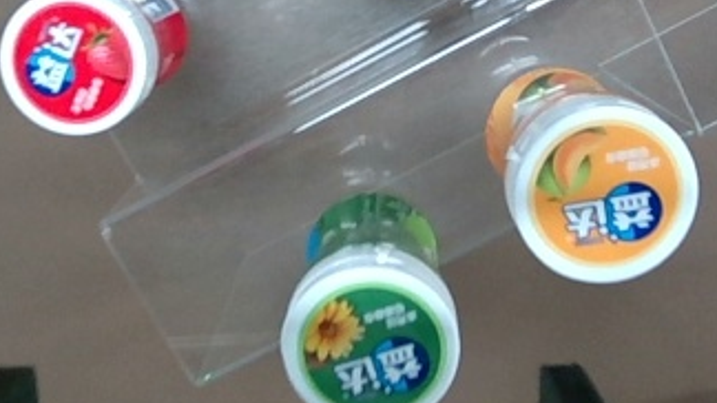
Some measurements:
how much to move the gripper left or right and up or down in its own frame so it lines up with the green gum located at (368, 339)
Right: 15 mm, then down: 38 mm.

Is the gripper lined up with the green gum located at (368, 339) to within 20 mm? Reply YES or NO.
NO

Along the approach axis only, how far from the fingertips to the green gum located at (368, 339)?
About 99 mm.

